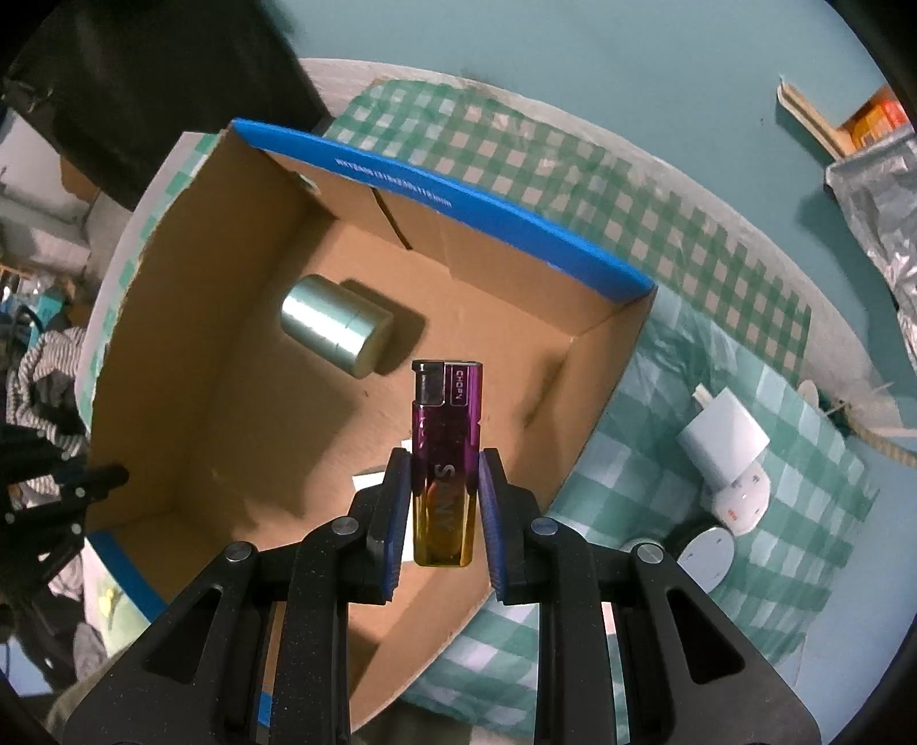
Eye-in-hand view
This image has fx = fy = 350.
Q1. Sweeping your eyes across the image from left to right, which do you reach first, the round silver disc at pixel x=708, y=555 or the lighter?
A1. The lighter

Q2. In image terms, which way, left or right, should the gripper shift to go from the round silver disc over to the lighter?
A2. Left

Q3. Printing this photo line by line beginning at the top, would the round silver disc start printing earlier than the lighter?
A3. No

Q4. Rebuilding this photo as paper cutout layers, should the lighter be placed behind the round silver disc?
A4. No

